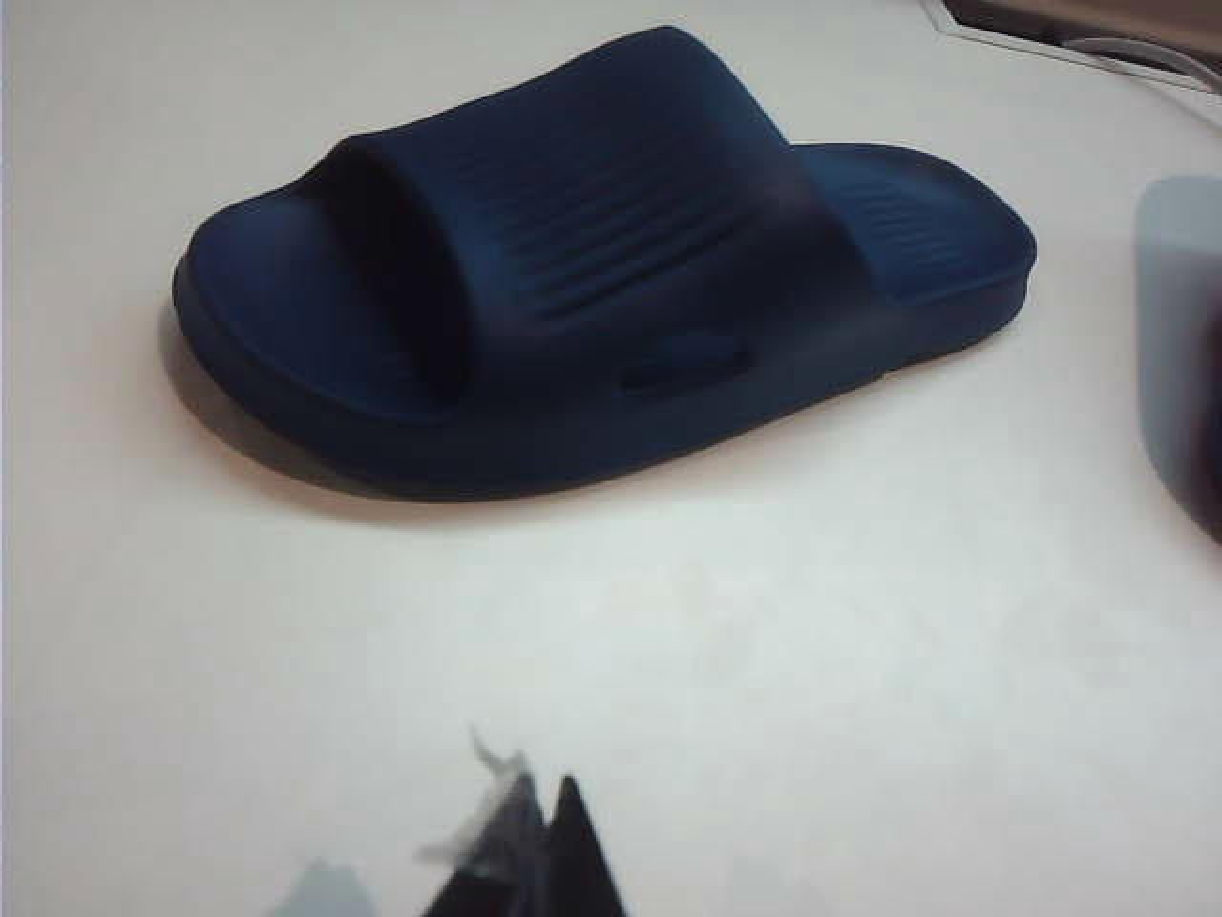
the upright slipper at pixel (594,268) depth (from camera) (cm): 20.2
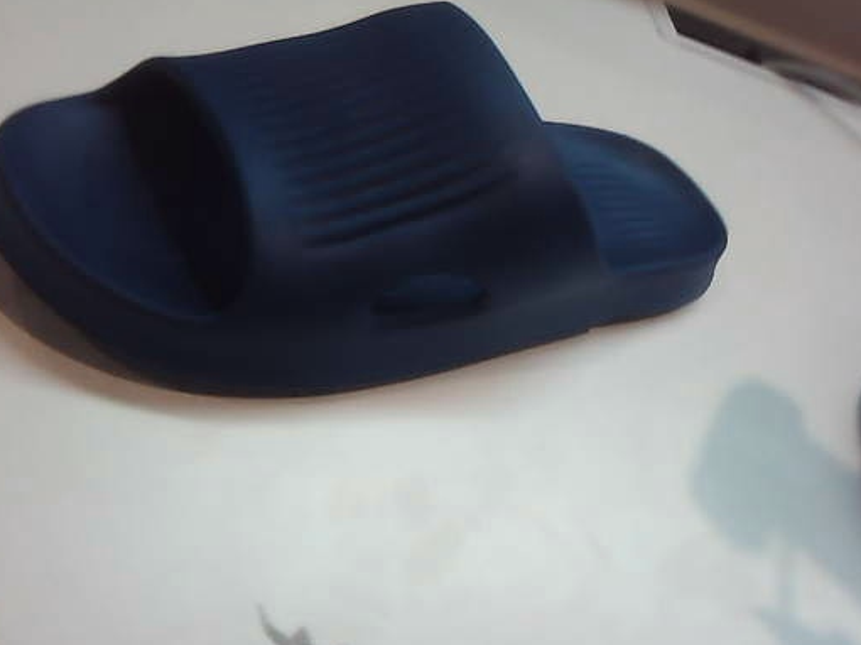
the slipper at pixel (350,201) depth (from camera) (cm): 20.2
